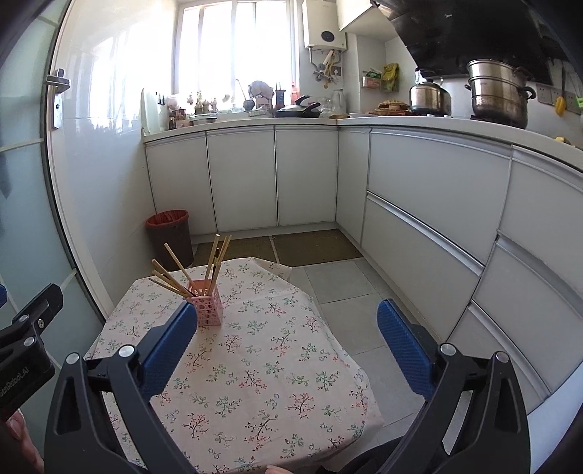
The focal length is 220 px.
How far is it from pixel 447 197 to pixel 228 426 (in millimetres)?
800

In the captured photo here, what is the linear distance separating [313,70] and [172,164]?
53.80 inches

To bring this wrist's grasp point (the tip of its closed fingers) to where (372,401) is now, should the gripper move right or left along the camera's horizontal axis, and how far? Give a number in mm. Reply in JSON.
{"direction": "right", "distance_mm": 160}

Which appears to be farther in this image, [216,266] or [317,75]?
[317,75]

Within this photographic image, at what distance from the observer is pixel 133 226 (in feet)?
3.153

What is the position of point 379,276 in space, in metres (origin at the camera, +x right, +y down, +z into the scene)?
(0.483, 0.187, 1.102)

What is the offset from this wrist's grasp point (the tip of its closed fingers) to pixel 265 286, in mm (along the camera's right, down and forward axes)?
(-67, 100, 534)

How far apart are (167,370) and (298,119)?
134.8 cm

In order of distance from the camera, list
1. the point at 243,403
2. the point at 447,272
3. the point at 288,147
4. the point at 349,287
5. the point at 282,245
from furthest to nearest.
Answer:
the point at 282,245 > the point at 288,147 > the point at 349,287 > the point at 447,272 > the point at 243,403

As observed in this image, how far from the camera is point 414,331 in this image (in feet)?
0.268

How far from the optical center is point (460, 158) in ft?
1.530

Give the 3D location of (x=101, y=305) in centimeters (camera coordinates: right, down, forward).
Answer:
(-57.2, 19.9, 49.3)

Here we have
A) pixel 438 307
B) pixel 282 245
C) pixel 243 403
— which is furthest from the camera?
pixel 282 245

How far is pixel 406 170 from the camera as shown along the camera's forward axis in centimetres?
73.4

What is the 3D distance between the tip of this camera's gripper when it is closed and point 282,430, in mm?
330

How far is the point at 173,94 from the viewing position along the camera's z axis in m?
1.375

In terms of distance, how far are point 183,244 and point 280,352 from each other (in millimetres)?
937

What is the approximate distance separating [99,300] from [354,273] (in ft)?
3.707

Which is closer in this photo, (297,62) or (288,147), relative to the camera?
(288,147)

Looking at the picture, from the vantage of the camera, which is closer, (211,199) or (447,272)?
(447,272)

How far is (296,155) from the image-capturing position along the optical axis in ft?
4.236

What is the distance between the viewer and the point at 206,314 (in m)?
0.501

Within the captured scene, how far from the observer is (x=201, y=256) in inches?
52.01

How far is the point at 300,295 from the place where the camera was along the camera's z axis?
62.1 cm

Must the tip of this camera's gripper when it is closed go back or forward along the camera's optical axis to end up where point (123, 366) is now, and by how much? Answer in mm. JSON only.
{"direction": "back", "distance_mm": 75}

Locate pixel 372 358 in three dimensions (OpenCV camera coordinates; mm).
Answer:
(301, 414, 676)

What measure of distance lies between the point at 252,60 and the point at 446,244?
197.5 centimetres
